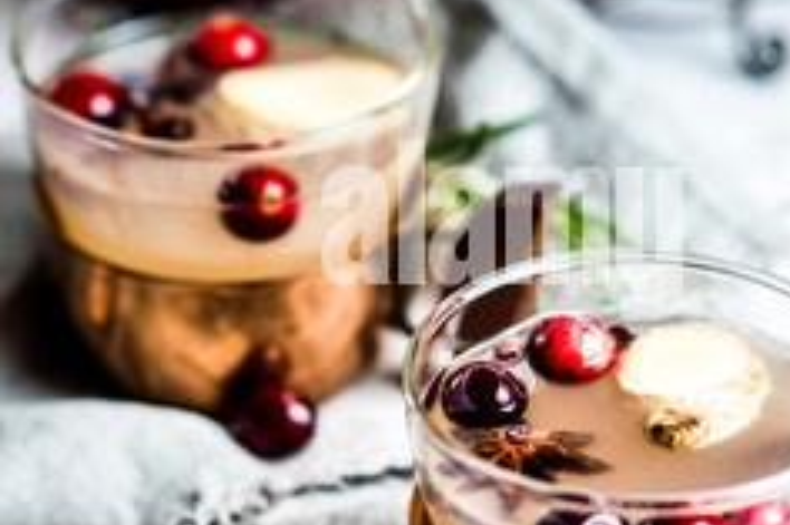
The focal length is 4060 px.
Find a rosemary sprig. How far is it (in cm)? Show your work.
Location: (473, 142)
Opposite edges: (426, 158), (533, 118)
Span in pixels = √((533 - 426)² + (158 - 118)²) = 114 px
Real span ≈ 2.4 cm
Depth = focal length · real span / span in pixels = 4060 · 2.4 / 114 = 85.5 cm
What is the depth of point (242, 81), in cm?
81.4
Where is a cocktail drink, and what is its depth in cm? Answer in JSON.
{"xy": [225, 168], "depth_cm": 77.5}
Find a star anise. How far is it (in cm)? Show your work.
Location: (537, 453)
Opposite edges: (470, 443), (607, 463)
Span in pixels = √((607 - 470)² + (463 - 443)²) = 138 px
Real span ≈ 2.4 cm
Depth = focal length · real span / span in pixels = 4060 · 2.4 / 138 = 70.6 cm
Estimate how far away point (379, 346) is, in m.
0.82
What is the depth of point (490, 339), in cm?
73.7
